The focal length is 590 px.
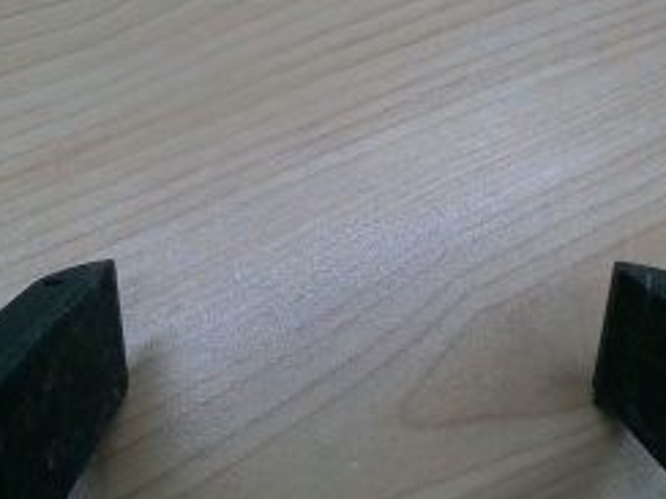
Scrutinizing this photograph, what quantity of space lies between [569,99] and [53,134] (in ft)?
0.38

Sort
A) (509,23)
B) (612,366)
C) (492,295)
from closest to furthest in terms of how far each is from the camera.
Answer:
1. (612,366)
2. (492,295)
3. (509,23)

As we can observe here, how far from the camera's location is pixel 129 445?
3.82 inches

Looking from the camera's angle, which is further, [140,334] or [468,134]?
[468,134]

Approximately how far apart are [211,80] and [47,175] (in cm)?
4.2

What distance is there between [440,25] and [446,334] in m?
0.08

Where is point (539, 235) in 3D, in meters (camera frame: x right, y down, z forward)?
(0.041, -0.003, 0.120)

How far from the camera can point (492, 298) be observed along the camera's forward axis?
0.372ft

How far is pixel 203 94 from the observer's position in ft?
0.44

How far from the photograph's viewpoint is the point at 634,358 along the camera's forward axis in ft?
0.28

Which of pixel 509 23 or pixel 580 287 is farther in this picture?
pixel 509 23

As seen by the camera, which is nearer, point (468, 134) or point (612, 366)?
point (612, 366)

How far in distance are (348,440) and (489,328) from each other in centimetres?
3.4

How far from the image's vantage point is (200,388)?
0.10 meters

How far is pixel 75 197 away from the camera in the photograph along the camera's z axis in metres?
0.12

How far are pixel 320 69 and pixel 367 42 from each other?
0.57 inches

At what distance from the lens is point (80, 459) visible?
7.5cm

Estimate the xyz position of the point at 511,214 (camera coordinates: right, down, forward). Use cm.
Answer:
(3.6, -0.7, 12.3)

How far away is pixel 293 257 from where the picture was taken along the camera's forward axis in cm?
11.6

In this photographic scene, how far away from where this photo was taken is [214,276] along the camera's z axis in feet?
0.37

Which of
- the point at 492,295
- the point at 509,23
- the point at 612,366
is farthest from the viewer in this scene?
the point at 509,23

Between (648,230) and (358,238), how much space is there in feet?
0.19

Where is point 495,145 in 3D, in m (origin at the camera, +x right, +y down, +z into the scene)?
(0.035, -0.022, 0.131)
